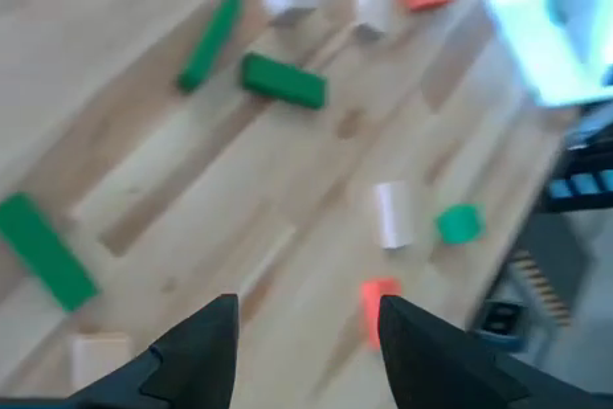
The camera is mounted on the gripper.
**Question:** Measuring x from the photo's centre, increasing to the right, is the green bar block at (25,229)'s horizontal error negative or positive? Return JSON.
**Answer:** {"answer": "negative"}

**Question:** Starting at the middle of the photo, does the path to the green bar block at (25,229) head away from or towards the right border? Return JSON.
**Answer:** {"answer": "away from"}

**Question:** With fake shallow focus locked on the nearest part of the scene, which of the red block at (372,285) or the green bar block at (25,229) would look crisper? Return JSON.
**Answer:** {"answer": "the green bar block"}

